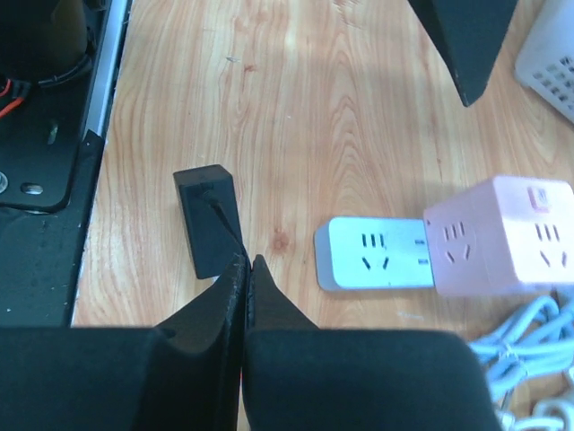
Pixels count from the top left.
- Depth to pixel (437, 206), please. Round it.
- About 25 cm.
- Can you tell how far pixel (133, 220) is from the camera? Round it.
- 22 cm or so.
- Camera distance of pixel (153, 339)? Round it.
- It's about 4 cm away.
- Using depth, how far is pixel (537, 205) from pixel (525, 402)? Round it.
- It comes to 16 cm.
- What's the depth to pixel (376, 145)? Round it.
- 30 cm or so.
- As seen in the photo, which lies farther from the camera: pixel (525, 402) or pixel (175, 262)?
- Pixel (525, 402) is further away.
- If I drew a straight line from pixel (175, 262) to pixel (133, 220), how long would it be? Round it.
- ~4 cm
